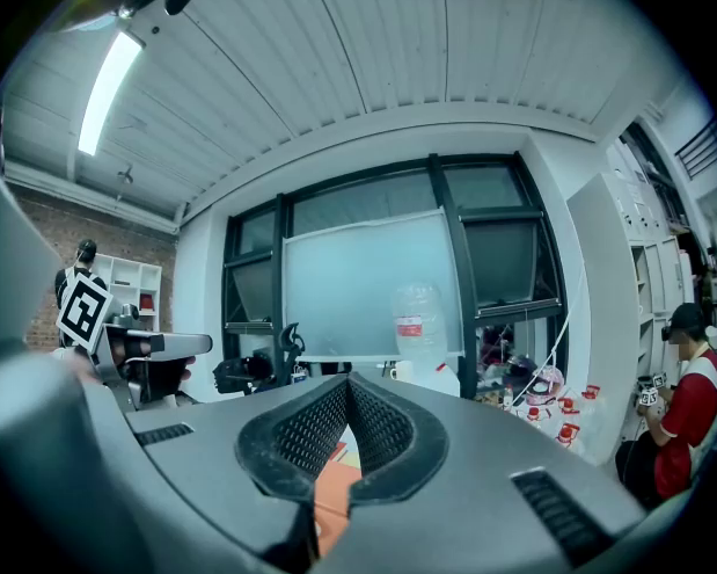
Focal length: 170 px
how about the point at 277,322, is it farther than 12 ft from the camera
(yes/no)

no

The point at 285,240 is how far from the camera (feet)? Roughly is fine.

6

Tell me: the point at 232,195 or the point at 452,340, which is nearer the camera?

point at 452,340

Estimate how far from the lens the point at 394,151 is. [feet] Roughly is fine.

4

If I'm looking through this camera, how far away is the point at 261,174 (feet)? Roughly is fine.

5

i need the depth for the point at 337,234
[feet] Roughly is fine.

5

